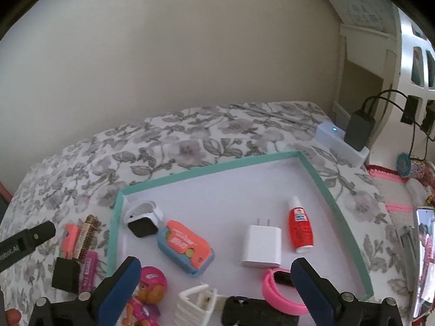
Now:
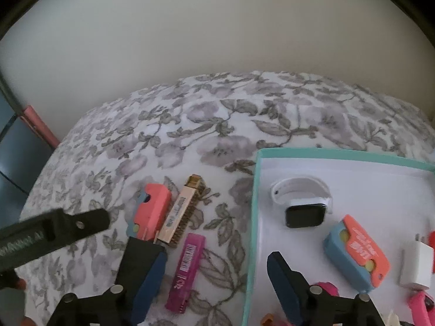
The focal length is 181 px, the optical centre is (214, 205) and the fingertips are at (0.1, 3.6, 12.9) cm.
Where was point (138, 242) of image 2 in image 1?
[62, 260]
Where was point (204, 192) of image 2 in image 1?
[97, 225]
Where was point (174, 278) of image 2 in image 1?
[83, 279]
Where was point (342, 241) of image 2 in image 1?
[165, 239]
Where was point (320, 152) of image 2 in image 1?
[164, 179]
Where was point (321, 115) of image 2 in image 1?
[179, 148]
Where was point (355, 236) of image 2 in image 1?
[174, 234]
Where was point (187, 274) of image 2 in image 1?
[88, 276]
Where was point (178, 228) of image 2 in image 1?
[82, 249]
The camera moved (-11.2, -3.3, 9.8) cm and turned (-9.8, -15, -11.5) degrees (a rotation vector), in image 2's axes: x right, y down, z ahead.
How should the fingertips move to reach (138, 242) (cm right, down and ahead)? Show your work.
In image 1: (62, 260)
Lens distortion: too large to triangulate
Estimated depth ≈ 15.8 cm
Right of the camera ≈ -7.2 cm
Down from the camera ≈ 3.5 cm
From the fingertips = (right, down, depth) - fingertips = (-7.2, 3.5, 15.8) - (0.1, 3.6, 12.9) = (-7.3, -0.1, 2.9) cm
Between the fingers? no
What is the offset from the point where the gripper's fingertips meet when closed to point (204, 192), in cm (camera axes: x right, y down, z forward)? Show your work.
In image 1: (97, 225)
Lens distortion: too large to triangulate
Estimated depth ≈ 20.8 cm
Right of the camera = (x - centre x) × depth / focal length = (204 - 214) × 20.8 / 181 = -1.1 cm
Down from the camera = (y - centre y) × depth / focal length = (192 - 205) × 20.8 / 181 = -1.5 cm
From the fingertips = (right, down, depth) - fingertips = (-1.1, -1.5, 20.8) - (0.1, 3.6, 12.9) = (-1.2, -5.1, 7.9) cm
Between the fingers? no
